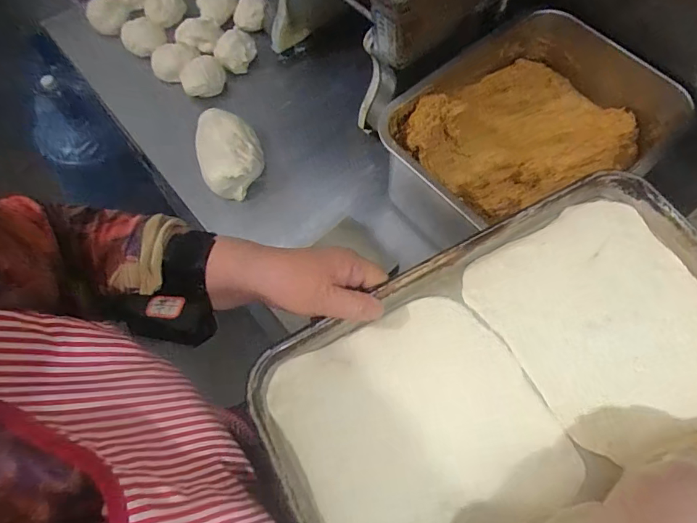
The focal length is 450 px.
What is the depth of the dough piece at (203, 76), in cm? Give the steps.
Edge pixels: (179, 76), (226, 76)
Real size ~ 7.6 cm
Size in the image = 226 - 179 = 47 px
Distance from the camera = focal length * real size / size in the image = 450 * 7.6 / 47 = 72.8 cm
